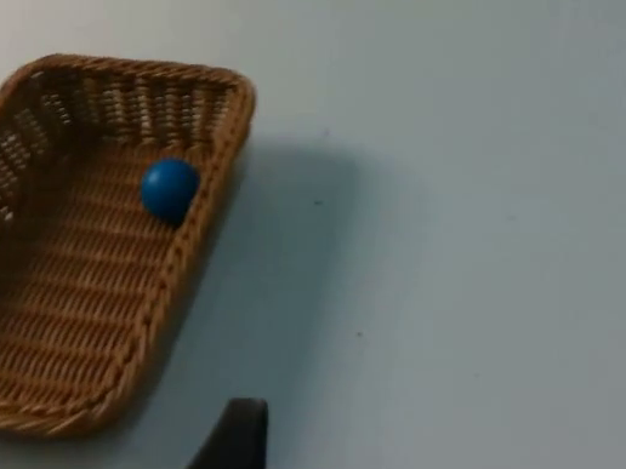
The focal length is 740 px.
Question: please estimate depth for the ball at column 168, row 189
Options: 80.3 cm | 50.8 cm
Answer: 50.8 cm

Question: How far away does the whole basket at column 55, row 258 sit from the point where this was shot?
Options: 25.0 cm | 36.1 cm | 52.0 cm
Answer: 52.0 cm

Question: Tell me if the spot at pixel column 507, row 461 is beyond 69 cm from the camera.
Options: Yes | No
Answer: No

